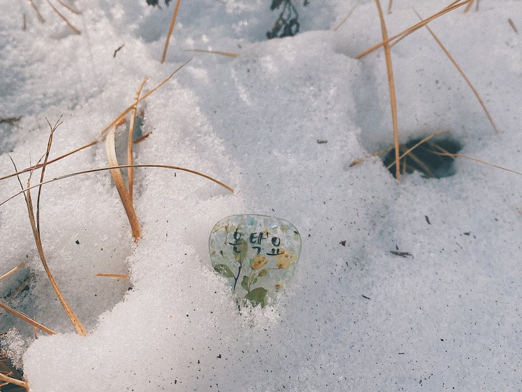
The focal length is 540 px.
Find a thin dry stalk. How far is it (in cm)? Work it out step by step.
Location: (41, 250)
Endpoints: (10, 156), (78, 332)
Span in pixels = sqrt((78 - 10)^2 + (332 - 156)^2) = 189 px
True span ≈ 5.4 cm
Depth = focal length * true span / span in pixels = 540 * 5.4 / 189 = 15.4 cm
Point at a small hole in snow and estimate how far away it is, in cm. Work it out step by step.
Location: (425, 158)
Endpoints: (383, 162), (460, 150)
Span in pixels = sqrt((460 - 383)^2 + (162 - 150)^2) = 78 px
True span ≈ 2.8 cm
Depth = focal length * true span / span in pixels = 540 * 2.8 / 78 = 19.4 cm
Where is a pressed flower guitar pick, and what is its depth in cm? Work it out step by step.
Location: (255, 254)
Endpoints: (213, 228), (291, 276)
Span in pixels = sqrt((291 - 213)^2 + (276 - 228)^2) = 92 px
True span ≈ 2.7 cm
Depth = focal length * true span / span in pixels = 540 * 2.7 / 92 = 15.8 cm
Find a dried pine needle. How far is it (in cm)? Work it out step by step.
Location: (462, 75)
Endpoints: (414, 10), (498, 132)
Span in pixels = sqrt((498 - 414)^2 + (132 - 10)^2) = 148 px
True span ≈ 5.1 cm
Depth = focal length * true span / span in pixels = 540 * 5.1 / 148 = 18.6 cm
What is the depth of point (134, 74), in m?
0.193
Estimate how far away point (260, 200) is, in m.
0.168
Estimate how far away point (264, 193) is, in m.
0.170
